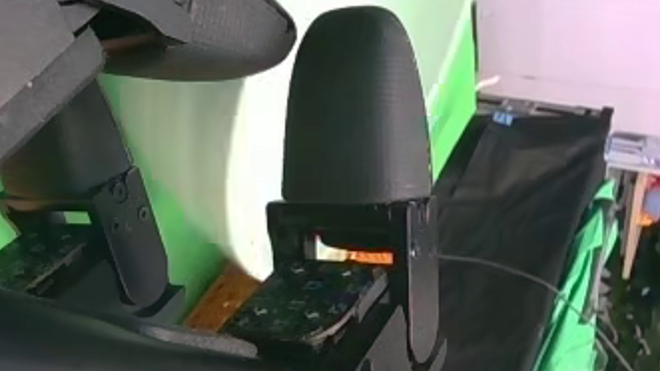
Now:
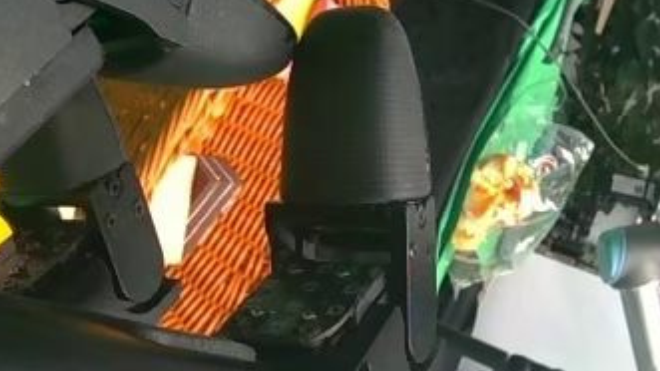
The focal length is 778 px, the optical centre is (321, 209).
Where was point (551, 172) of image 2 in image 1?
out of view
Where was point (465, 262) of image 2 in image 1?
out of view
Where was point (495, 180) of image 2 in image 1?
out of view
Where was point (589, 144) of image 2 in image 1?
out of view
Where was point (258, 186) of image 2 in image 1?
out of view
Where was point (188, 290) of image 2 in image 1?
out of view
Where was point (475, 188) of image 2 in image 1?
out of view
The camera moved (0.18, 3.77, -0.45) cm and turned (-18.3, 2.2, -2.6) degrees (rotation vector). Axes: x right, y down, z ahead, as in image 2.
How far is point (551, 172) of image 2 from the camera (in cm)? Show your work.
Match in image 1: out of view, so can't triangulate
Estimated depth ≈ 105.9 cm
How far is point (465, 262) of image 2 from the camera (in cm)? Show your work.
Match in image 1: out of view, so can't triangulate
Estimated depth ≈ 110.4 cm
